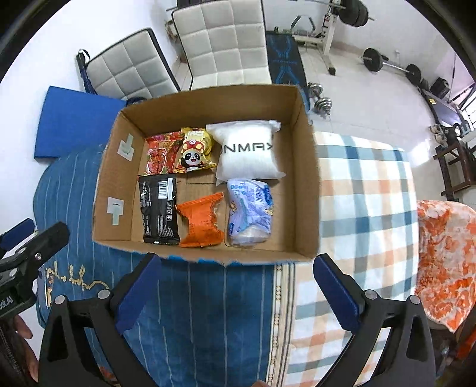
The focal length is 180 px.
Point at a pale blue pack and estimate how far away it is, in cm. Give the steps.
Position in the image: (250, 213)
Edge pixels: (249, 179), (250, 245)
Size in the image = sqrt((250 - 249)^2 + (245 - 179)^2) = 66 px
Real size ≈ 10.3 cm
Distance from the camera = focal length * real size / size in the image = 180 * 10.3 / 66 = 28.1 cm
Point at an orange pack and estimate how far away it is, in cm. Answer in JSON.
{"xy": [202, 222], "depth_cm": 26.8}
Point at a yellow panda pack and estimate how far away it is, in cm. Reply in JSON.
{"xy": [195, 151], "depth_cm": 30.5}
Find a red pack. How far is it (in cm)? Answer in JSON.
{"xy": [159, 155], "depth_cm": 31.3}
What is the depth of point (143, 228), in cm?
30.8
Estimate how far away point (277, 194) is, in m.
0.308
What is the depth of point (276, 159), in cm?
31.7
